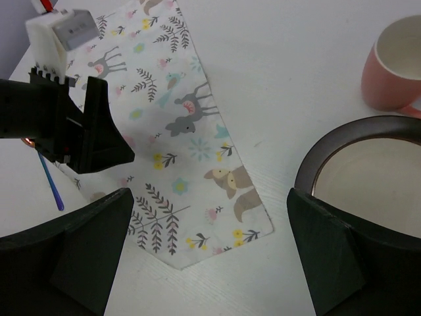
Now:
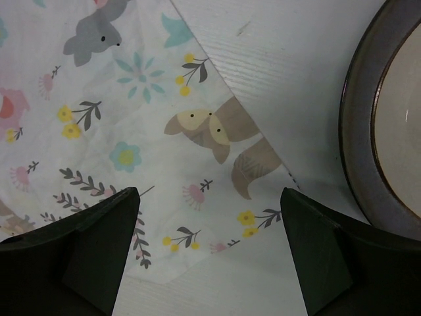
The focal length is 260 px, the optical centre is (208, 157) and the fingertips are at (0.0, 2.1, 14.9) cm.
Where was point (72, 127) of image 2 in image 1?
[159, 164]
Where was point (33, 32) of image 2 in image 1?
[154, 117]
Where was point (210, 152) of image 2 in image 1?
[225, 191]
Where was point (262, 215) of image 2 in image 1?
[247, 233]
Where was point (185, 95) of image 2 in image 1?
[219, 160]
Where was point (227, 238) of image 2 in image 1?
[224, 245]
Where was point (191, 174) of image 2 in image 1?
[212, 202]
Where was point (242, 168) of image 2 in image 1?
[240, 203]
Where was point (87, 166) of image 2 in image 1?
[159, 186]
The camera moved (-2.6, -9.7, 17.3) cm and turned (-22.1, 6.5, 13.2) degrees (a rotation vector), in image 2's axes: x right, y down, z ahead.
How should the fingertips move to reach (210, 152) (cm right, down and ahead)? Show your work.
In image 1: (225, 191)
Lens distortion: small
With the camera's turn undone = (225, 191) rotated by (22.1, -6.5, -13.2) degrees = (191, 88)
Parallax in y = 88 - 152 = -64 px
Pixels from centre = 88 - 157 = -69 px
Depth = (focal length · move down - pixels from centre · move ahead) / parallax = (260 · (-9.7) - (-69) · 17.3) / (-64) = (-2522 - (-1193.7)) / (-64) = -1328.3 / (-64) = 20.8 cm
Right of the camera = (x - centre x) · depth / focal length = (210 - 208) · 20.8 / 260 = 0.2 cm
Down from the camera = (y - centre y) · depth / focal length = (152 - 157) · 20.8 / 260 = -0.4 cm
From the fingertips = (right, down, depth) - fingertips = (0.2, -0.4, 20.8) - (0.0, 2.1, 14.9) = (0.2, -2.5, 5.9) cm
Between the fingers? no
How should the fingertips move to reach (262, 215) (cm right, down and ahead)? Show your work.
In image 1: (247, 233)
Lens distortion: small
With the camera's turn undone = (247, 233) rotated by (22.1, -6.5, -13.2) degrees = (221, 124)
Parallax in y = 124 - 215 = -91 px
Pixels from centre = 124 - 157 = -33 px
Depth = (focal length · move down - pixels from centre · move ahead) / parallax = (260 · (-9.7) - (-33) · 17.3) / (-91) = (-2522 - (-570.9)) / (-91) = -1951.1 / (-91) = 21.4 cm
Right of the camera = (x - centre x) · depth / focal length = (262 - 208) · 21.4 / 260 = 4.4 cm
Down from the camera = (y - centre y) · depth / focal length = (215 - 157) · 21.4 / 260 = 4.8 cm
From the fingertips = (right, down, depth) - fingertips = (4.4, 4.8, 21.4) - (0.0, 2.1, 14.9) = (4.4, 2.7, 6.5) cm
Between the fingers? no
